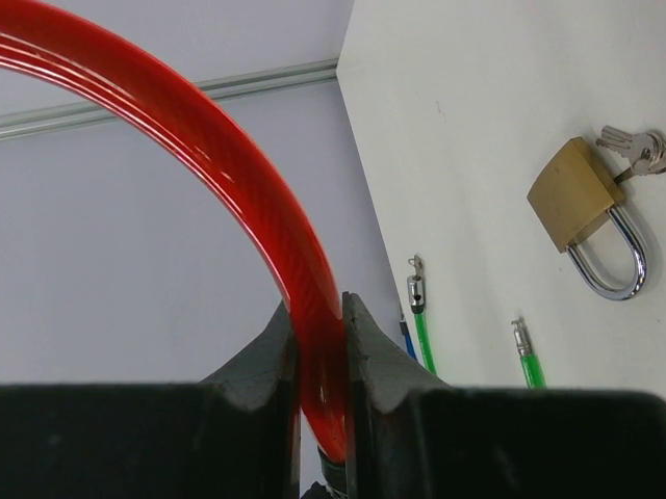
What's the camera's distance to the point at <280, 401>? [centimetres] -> 6.8 centimeters
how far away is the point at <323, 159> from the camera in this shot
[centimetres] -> 83.0 centimeters
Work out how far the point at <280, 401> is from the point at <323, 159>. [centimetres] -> 78.5 centimeters
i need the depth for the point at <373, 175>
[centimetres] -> 75.2 centimeters
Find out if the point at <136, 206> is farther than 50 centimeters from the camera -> Yes
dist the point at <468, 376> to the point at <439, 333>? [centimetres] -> 8.0 centimeters
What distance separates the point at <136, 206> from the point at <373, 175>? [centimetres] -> 40.7 centimeters
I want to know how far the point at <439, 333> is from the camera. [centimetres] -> 62.4 centimeters
